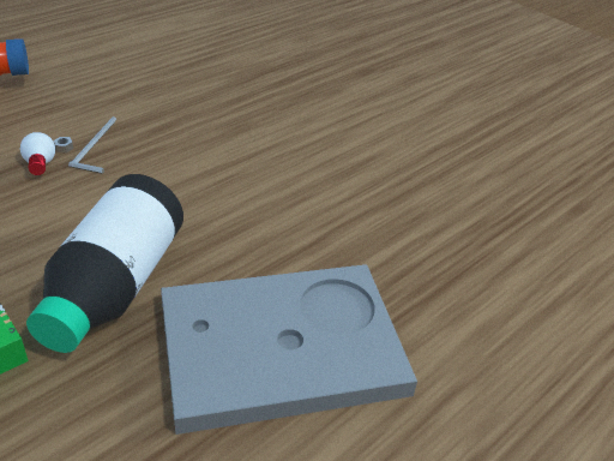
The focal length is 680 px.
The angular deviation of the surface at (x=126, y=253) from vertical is 43°.
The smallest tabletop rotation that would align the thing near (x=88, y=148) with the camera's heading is 10°.
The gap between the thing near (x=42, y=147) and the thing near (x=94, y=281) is 7.8 centimetres.
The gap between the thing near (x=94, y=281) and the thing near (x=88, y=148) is 6.8 centimetres.
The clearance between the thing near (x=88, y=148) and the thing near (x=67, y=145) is 0.9 centimetres.
